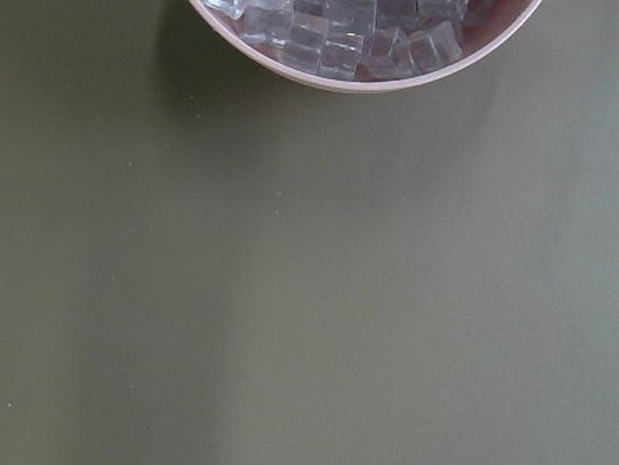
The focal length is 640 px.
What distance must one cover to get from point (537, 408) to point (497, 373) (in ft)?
0.10

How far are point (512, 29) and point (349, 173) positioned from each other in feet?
0.42

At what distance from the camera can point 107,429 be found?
378 millimetres

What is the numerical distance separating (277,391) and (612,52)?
0.29 metres

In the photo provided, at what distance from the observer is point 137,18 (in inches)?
15.14

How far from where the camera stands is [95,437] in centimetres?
37.8

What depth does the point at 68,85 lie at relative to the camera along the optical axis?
383 millimetres

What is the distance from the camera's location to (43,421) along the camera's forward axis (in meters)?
0.38

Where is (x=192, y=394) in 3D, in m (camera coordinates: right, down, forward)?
(-0.068, 0.095, 0.379)

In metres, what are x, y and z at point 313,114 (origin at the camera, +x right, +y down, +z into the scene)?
(0.003, -0.070, 0.383)

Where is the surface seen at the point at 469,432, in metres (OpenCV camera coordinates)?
(0.095, 0.119, 0.378)

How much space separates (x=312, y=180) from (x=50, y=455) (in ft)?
0.73

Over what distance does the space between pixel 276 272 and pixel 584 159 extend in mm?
197

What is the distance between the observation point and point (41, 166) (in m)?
0.38

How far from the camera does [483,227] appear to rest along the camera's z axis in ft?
1.25

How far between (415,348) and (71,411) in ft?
0.67

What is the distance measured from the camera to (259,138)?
0.38 m

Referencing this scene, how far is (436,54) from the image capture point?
0.32 metres
